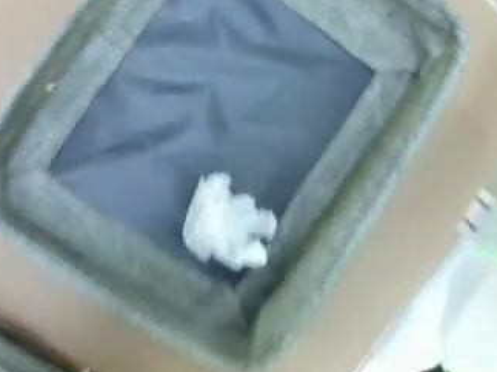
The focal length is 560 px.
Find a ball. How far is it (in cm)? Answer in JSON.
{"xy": [226, 222], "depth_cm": 38.3}
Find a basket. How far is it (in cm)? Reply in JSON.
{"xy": [408, 16], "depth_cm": 37.3}
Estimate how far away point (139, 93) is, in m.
0.38
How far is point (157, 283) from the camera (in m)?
0.39
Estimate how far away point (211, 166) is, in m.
0.39
